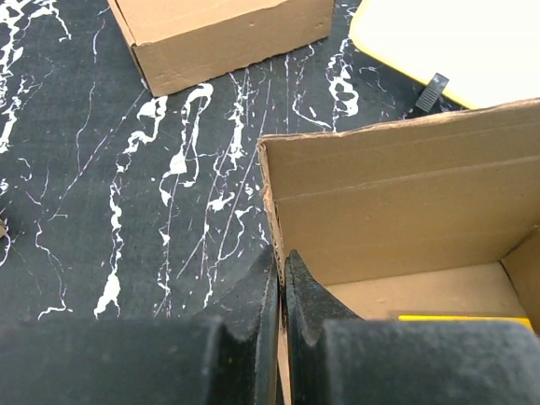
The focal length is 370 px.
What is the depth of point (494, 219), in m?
0.21
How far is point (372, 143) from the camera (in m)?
0.14
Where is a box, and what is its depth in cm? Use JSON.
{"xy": [188, 34], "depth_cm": 28.6}
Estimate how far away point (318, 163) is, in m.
0.14
